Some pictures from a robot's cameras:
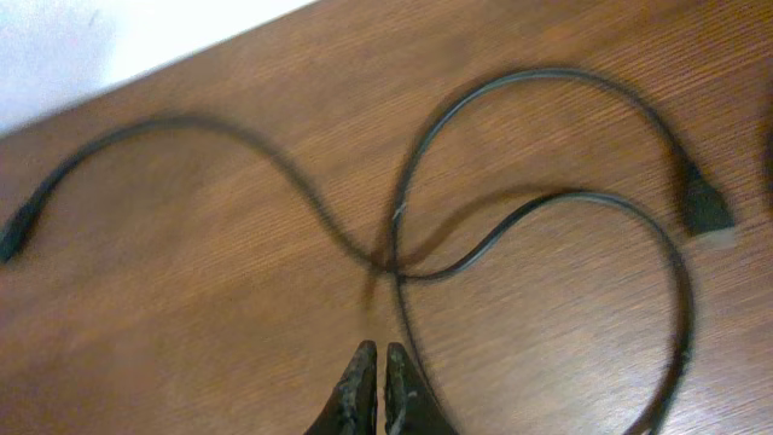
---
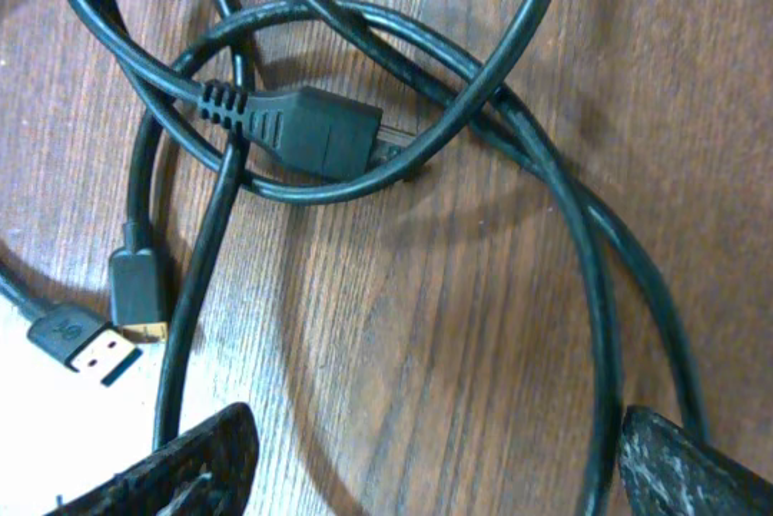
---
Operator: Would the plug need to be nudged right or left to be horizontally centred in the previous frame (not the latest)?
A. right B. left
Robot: B
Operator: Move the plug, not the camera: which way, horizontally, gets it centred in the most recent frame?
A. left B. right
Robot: B
